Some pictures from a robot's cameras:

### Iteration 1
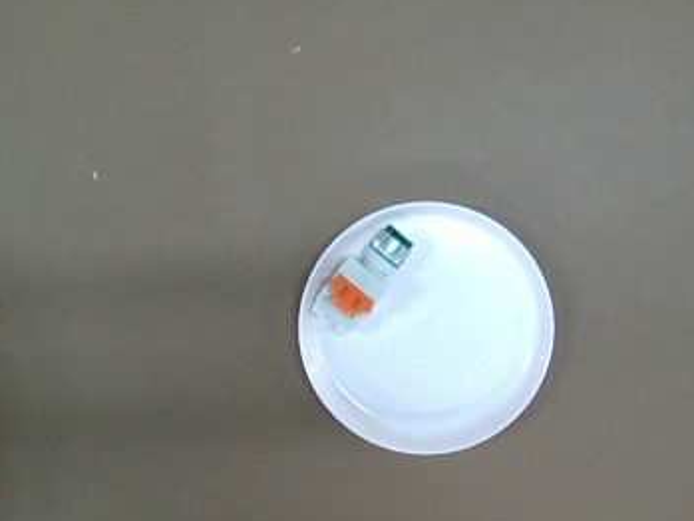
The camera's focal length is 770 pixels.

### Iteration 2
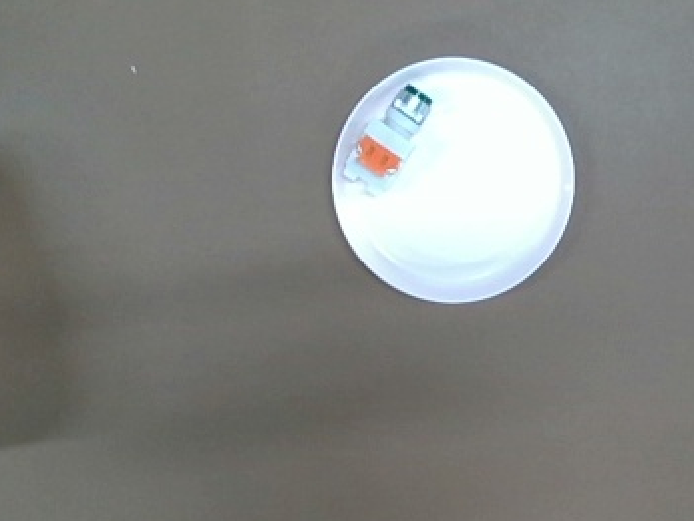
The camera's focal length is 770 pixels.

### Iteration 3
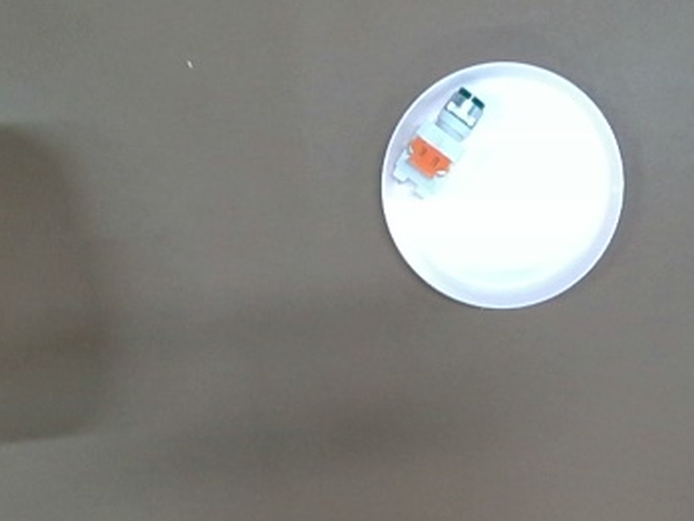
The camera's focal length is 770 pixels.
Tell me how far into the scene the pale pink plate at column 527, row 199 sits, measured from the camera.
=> roughly 59.6cm
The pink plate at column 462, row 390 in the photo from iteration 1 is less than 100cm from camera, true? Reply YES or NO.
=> YES
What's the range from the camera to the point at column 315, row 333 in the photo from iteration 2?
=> roughly 64.0cm
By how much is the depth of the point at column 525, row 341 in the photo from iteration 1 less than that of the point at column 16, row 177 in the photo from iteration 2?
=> 10.4cm
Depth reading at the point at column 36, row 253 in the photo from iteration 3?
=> roughly 67.2cm
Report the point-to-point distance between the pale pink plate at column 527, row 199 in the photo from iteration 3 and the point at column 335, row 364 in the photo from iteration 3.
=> roughly 20.5cm
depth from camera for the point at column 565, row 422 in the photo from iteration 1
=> roughly 56.3cm
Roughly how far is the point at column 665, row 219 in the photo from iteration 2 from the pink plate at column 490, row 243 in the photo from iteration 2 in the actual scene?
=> roughly 14.0cm
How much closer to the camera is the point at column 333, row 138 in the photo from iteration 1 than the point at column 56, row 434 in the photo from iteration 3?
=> 11.7cm
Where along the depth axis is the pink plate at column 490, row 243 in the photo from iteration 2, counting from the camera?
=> roughly 60.5cm
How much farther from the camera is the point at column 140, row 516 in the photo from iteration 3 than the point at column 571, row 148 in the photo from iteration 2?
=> 9.0cm
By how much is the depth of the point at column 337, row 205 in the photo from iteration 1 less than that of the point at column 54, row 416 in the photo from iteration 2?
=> 11.5cm
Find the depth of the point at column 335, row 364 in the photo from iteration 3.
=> roughly 63.7cm
